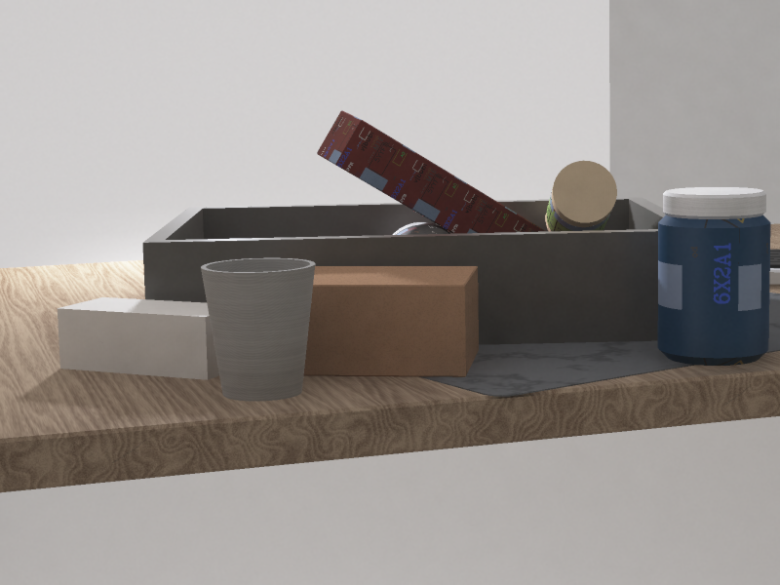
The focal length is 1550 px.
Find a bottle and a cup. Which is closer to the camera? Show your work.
Bottle: pixel (581, 198), depth ≈ 115.1 cm
Cup: pixel (259, 325), depth ≈ 88.5 cm
Depths: 88.5 < 115.1
Closer to the camera: cup
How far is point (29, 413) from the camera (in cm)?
87.7
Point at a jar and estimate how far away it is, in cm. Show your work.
Pixel: (714, 276)
Edges: (714, 187), (714, 365)
Size in pixels = 365 - 187 = 178 px
Real size ≈ 11.1 cm
Depth = focal length * real size / size in pixels = 1550 * 11.1 / 178 = 96.7 cm
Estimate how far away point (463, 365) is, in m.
0.948
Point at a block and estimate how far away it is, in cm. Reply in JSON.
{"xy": [137, 337], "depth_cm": 97.9}
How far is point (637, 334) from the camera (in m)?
1.057
